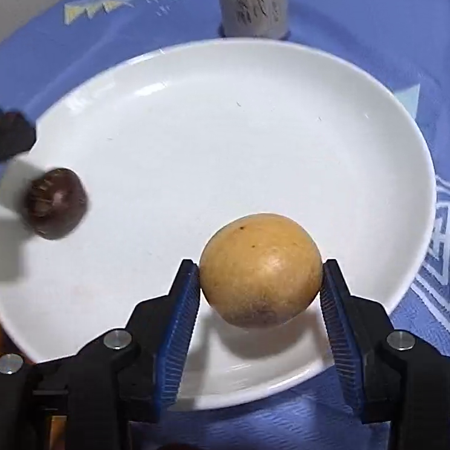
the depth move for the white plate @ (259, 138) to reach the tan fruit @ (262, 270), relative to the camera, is closer
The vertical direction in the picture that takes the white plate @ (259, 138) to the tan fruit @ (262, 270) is down.
